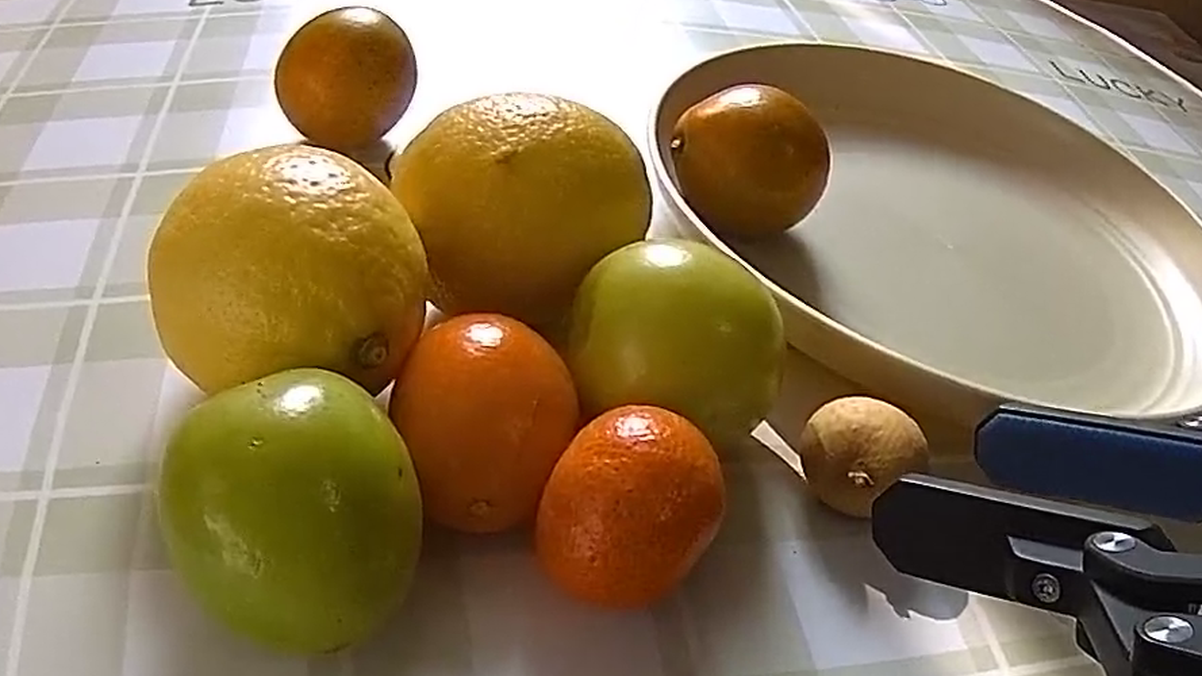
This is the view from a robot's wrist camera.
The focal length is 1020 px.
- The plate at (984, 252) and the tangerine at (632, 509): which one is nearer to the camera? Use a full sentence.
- In this photo, of the plate at (984, 252) and the tangerine at (632, 509), the one closer to the camera is the tangerine.
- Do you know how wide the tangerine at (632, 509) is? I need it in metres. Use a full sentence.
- A gripper closing on the tangerine at (632, 509) needs an opening of about 0.030m.
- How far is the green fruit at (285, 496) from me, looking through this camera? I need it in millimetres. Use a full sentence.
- From the lens, the green fruit at (285, 496) is about 148mm away.
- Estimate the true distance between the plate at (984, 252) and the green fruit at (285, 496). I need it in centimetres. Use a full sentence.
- The straight-line distance between the plate at (984, 252) and the green fruit at (285, 496) is 24.0cm.
